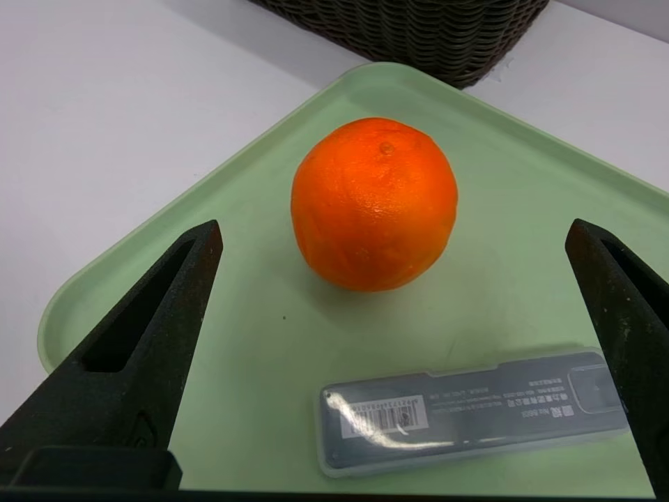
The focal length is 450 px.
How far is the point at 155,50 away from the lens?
34.8 centimetres

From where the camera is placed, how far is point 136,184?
0.27 m

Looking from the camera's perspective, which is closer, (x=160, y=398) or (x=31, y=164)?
(x=160, y=398)

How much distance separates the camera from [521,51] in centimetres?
33.4

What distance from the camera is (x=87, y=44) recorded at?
35.6 centimetres

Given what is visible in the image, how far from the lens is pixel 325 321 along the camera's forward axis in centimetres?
21.7

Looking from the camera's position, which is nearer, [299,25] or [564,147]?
[564,147]

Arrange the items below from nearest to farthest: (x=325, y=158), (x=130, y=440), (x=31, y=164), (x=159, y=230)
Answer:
(x=130, y=440) → (x=325, y=158) → (x=159, y=230) → (x=31, y=164)

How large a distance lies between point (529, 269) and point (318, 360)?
0.380ft

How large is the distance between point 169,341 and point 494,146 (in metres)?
0.24

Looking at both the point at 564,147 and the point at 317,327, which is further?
the point at 564,147

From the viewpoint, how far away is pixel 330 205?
0.583 ft

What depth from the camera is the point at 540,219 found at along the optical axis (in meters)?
0.24

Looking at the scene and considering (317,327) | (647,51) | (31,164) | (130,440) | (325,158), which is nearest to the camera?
(130,440)

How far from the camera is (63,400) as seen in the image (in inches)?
2.69

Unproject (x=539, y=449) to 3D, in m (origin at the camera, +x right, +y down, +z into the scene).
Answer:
(0.084, 0.081, 0.180)

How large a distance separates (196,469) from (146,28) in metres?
0.34

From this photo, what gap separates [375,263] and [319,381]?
6.2 centimetres

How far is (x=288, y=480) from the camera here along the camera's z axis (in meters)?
0.18

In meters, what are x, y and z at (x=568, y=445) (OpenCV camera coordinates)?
(0.096, 0.080, 0.180)

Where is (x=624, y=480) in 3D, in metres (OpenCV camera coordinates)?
(0.115, 0.091, 0.172)

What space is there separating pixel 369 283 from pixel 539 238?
0.11 m

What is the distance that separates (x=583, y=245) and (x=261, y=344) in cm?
14.7
